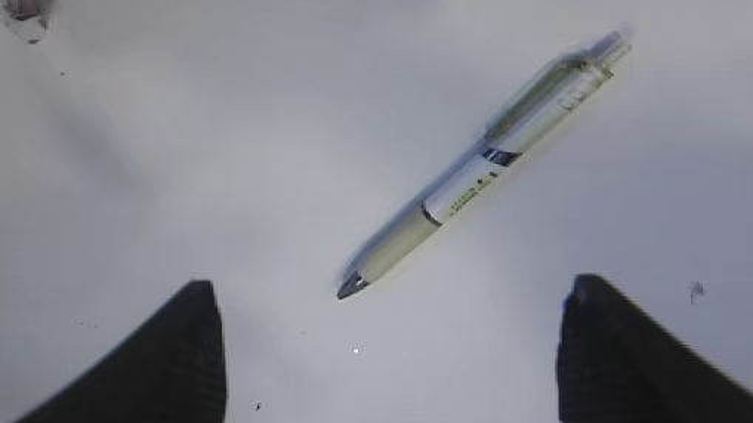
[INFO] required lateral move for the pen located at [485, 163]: right
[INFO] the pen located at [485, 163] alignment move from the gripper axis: 1.5 inches to the right and 1.7 inches down
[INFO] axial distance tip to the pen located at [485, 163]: 5.5 inches
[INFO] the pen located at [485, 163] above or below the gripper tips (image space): above
